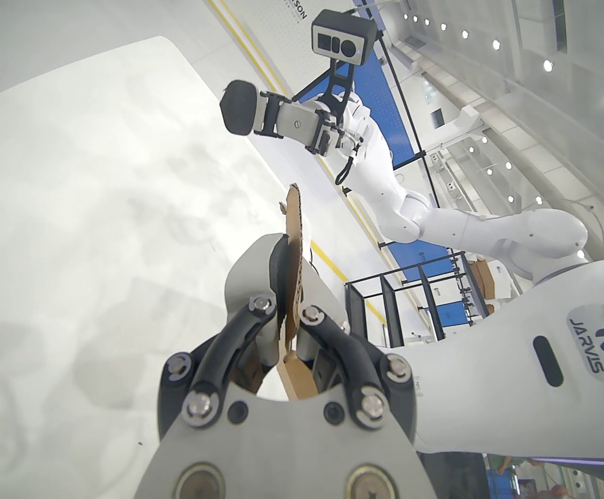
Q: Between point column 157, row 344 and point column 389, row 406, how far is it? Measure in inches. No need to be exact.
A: around 11 in
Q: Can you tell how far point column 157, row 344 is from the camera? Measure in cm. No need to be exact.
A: around 26 cm
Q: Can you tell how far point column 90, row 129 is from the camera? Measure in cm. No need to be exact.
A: around 27 cm
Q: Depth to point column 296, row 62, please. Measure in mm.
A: around 2323 mm
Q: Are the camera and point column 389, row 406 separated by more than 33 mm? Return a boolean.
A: true
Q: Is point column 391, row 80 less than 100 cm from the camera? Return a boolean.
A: false
